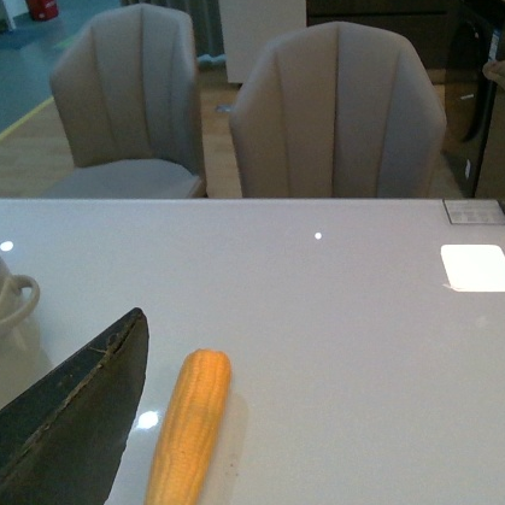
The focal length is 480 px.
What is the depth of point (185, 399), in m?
0.423
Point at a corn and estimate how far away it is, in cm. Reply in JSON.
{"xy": [197, 405], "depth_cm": 41.9}
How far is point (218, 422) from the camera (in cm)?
42.9
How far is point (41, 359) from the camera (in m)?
0.505
